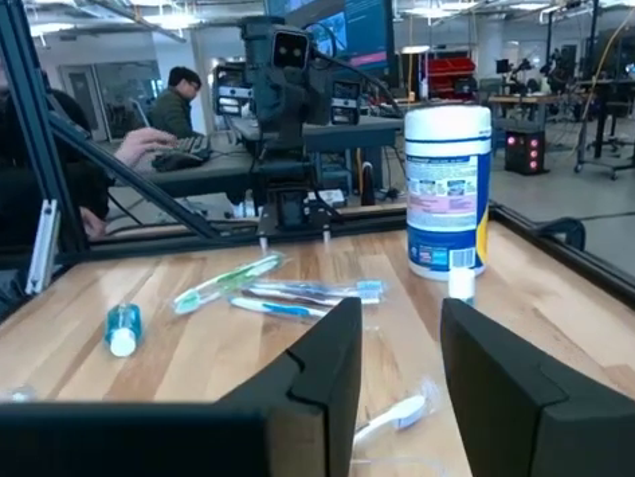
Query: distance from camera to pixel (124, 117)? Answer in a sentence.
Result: Seen from the camera, pixel (124, 117) lies at a depth of 5038mm.
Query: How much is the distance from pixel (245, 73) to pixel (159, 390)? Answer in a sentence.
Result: In the real scene, pixel (245, 73) and pixel (159, 390) are separated by 355mm, point to point.
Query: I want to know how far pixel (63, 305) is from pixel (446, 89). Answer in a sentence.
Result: The segment joining pixel (63, 305) and pixel (446, 89) has a length of 5043mm.
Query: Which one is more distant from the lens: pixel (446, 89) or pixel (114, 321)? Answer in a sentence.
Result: Of pixel (446, 89) and pixel (114, 321), the more distant from the viewpoint is pixel (446, 89).
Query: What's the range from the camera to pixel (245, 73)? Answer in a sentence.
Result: The distance between the camera and pixel (245, 73) comes out to 522mm.
